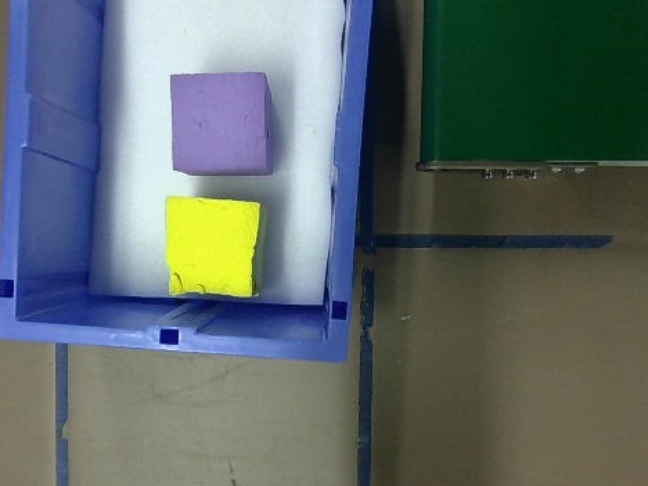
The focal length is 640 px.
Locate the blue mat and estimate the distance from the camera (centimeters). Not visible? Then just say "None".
None
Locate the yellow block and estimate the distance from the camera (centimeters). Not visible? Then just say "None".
(x=215, y=245), 41.2 centimeters
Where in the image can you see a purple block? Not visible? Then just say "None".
(x=220, y=122)
